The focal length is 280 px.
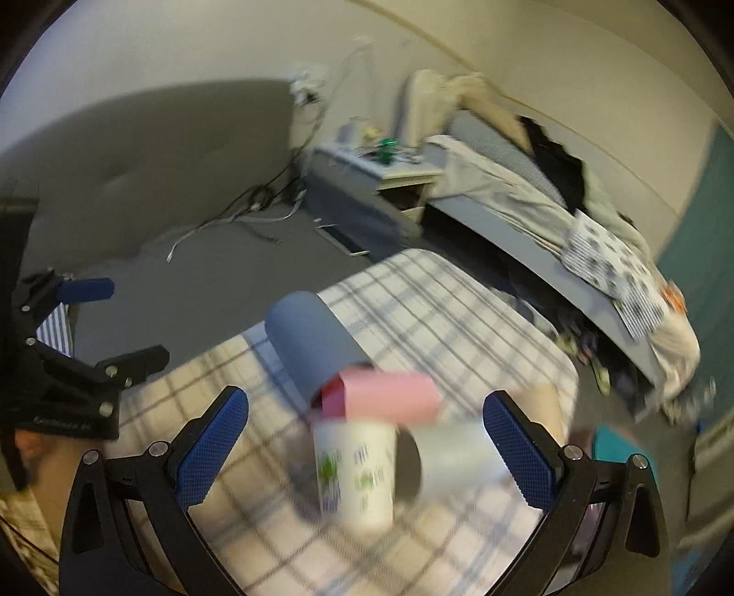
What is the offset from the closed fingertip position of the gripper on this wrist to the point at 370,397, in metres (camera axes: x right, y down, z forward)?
(0.002, 0.033, 0.084)

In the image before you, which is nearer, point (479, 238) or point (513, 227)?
point (513, 227)

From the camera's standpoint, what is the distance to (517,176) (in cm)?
116.7

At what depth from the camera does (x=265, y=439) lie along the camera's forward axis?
222mm

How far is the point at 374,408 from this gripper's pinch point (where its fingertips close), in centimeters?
9.0

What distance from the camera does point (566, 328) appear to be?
4.254 feet

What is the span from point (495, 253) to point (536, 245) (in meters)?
0.328

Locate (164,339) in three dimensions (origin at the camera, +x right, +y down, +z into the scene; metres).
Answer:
(-0.410, 0.064, 0.464)

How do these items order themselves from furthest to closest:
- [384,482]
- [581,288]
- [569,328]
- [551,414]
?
[569,328], [581,288], [551,414], [384,482]

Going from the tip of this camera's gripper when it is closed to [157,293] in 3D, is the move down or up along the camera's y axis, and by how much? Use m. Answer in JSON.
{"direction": "up", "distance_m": 0.072}

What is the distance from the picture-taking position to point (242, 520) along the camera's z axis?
16.4 centimetres

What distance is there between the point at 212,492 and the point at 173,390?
10.7 centimetres

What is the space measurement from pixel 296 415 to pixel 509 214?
1.312 meters

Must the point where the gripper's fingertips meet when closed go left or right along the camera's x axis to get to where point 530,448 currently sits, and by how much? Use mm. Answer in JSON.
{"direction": "right", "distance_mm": 48}

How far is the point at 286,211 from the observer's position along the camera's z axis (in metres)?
0.890

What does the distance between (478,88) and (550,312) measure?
160.3 centimetres

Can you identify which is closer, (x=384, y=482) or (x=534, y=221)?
(x=384, y=482)

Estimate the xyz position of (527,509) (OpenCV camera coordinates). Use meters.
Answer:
(0.176, 0.220, 0.212)

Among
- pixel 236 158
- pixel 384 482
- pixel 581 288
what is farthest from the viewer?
pixel 581 288

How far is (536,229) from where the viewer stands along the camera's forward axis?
1.122m

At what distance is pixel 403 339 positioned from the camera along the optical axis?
0.351 metres

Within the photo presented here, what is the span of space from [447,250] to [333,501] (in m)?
1.548

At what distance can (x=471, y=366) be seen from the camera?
1.137 ft

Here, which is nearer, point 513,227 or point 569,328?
point 513,227

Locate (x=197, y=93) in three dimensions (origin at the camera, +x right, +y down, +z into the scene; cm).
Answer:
(-45.0, -57.2, 48.7)

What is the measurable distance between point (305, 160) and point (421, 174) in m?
0.513

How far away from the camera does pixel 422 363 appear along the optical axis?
1.089ft
